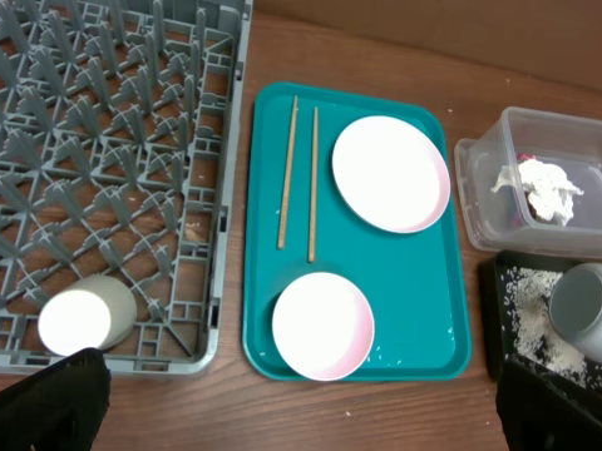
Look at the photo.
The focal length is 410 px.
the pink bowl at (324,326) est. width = 118 millimetres
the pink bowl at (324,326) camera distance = 481 millimetres
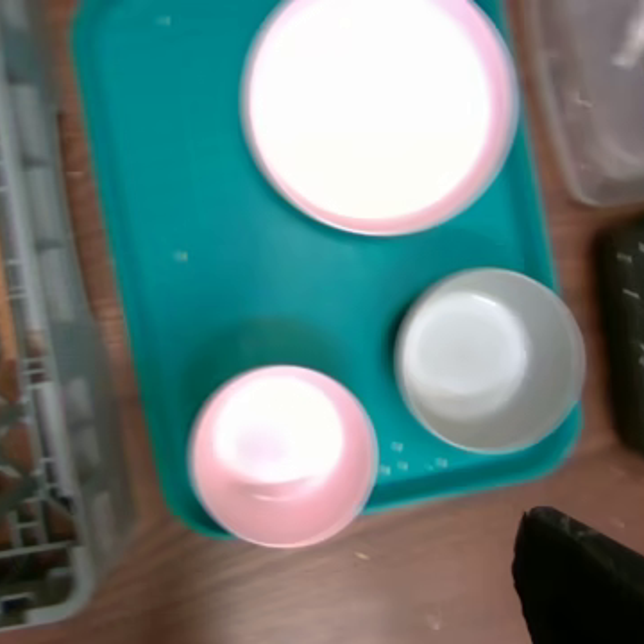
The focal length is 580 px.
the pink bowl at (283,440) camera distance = 399 millimetres
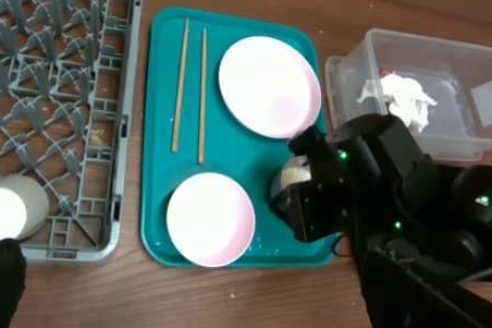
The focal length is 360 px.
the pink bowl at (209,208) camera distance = 483 millimetres
